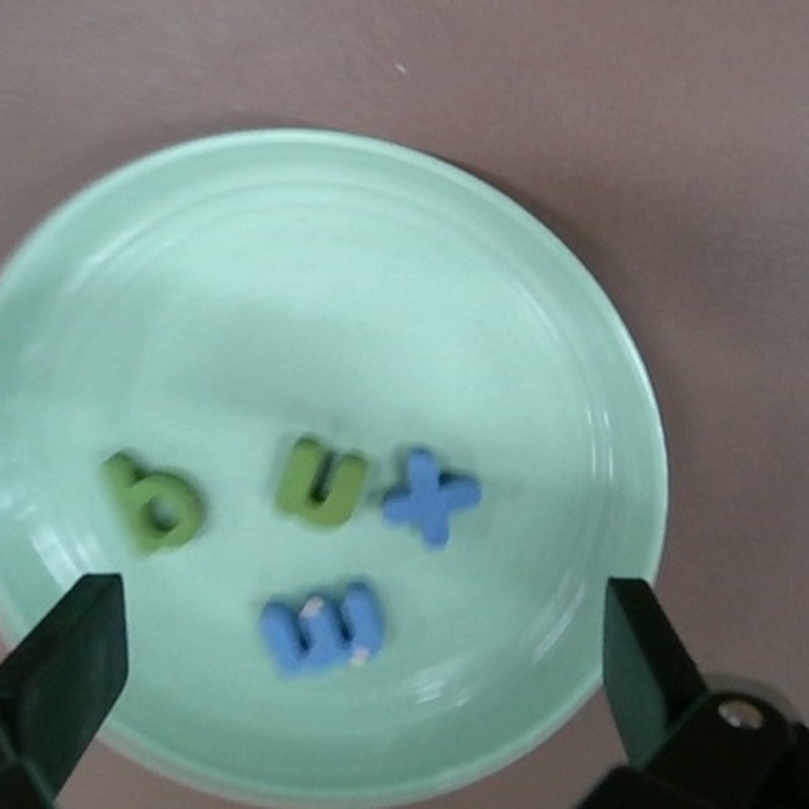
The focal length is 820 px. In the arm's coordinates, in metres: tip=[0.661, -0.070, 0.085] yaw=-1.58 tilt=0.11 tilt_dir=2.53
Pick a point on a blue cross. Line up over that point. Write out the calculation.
Blue cross: at (430, 499)
Where the gripper would land: (398, 472)
Error right in the image ~ 0.010 m
Error up in the image ~ -0.007 m
Image right, in the arm's axes = (cos(yaw), sin(yaw)) = (cos(-1.58), sin(-1.58)) = (-0.009, -1.000)
Image up, in the arm's axes = (-sin(yaw), cos(yaw)) = (1.000, -0.009)
Move = error right * image right + error up * image up = 0.010 * (-0.009, -1.000) + (-0.007) * (1.000, -0.009) = (-0.007, -0.010) m
Target = tip + move = (0.661, -0.070) + (-0.007, -0.010) = (0.654, -0.080) m
Length of the move = sqrt((-0.007)**2 + (-0.010)**2) = 0.012 m
Already lined up (within 0.02 m)? 0.012 < 0.02, so yes
